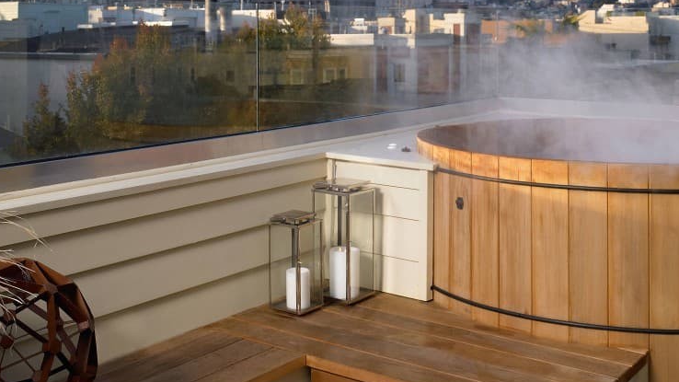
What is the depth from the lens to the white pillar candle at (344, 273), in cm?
305.3
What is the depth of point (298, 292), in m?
2.928
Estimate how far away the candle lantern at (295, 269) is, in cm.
301.8
